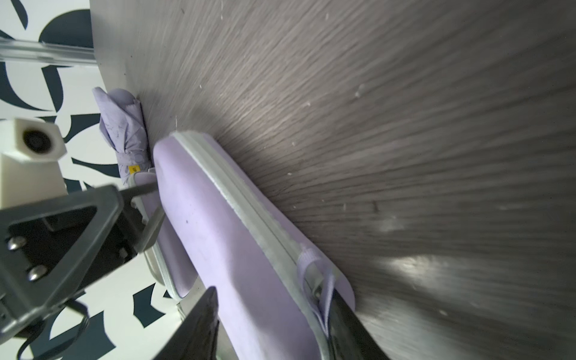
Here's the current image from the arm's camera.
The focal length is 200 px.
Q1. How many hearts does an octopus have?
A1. An octopus has three hearts.

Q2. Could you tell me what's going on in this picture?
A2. A robot gripper is close to a soft zipped pouch lying on a dark wood-grain surface, with other equipment and a black-and-white pattern off to the side.

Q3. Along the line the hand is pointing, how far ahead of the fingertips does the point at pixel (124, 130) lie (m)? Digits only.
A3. 0.250

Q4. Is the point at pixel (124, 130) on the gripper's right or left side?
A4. left

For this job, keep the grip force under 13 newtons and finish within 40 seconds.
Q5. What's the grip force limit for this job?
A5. Under 13 newtons

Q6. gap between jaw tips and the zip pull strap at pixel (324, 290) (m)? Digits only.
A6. 0.023

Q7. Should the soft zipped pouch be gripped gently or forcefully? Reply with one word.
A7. Gently

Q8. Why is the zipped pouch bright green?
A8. It isn't green; the pouch is pale lilac.

